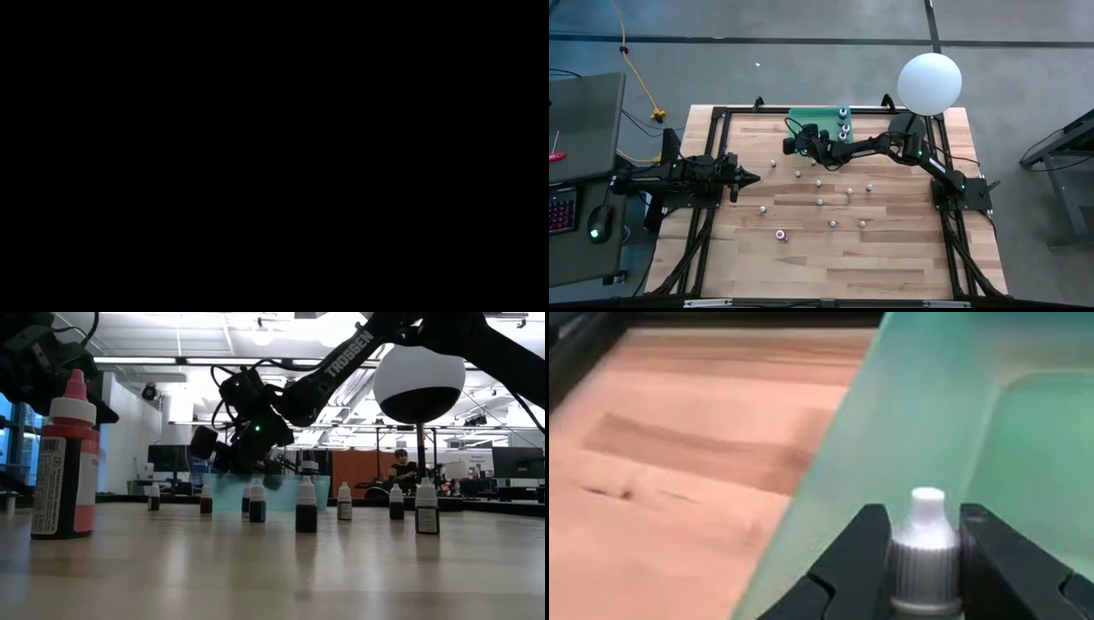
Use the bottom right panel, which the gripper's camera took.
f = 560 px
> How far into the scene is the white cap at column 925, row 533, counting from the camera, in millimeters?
about 97mm
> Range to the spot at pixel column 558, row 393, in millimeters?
about 353mm
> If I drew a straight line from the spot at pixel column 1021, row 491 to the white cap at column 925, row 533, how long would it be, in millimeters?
about 89mm
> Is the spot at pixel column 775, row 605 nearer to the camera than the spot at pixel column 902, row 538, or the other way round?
the spot at pixel column 775, row 605
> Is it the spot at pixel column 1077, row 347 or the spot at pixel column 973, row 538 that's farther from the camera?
the spot at pixel column 1077, row 347
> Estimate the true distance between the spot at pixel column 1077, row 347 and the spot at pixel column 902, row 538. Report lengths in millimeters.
about 134mm
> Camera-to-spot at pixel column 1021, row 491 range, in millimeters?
about 173mm
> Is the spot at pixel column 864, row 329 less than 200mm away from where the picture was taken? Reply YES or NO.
NO
